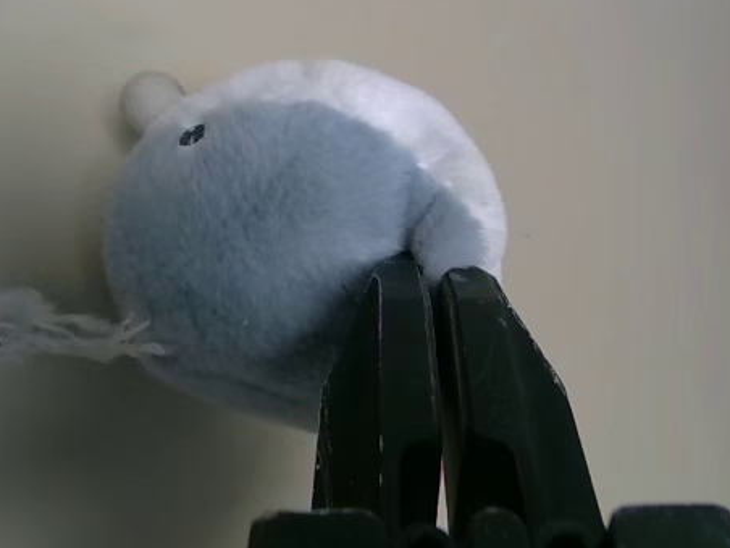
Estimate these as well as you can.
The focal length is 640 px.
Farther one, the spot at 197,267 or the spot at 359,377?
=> From the camera's viewpoint, the farther of the spot at 197,267 and the spot at 359,377 is the spot at 197,267.
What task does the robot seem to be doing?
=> It seems to be grasping a soft plush toy, perhaps to pick it up.
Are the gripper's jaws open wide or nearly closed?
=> The jaws are nearly closed, with only a narrow gap between them.
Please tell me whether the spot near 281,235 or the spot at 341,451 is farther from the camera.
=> Out of the spot near 281,235 and the spot at 341,451, the one further from the camera is the spot near 281,235.
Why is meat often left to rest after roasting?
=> Resting lets the juices settle back through the meat, so less runs out when it is carved.
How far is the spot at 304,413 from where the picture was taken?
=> Relative to the camera, the spot at 304,413 sits at a depth of 12.7 cm.
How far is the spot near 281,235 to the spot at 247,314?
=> In the real scene, the spot near 281,235 and the spot at 247,314 are separated by 1.6 cm, point to point.
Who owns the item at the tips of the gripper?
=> I can't tell who owns it from the photo.
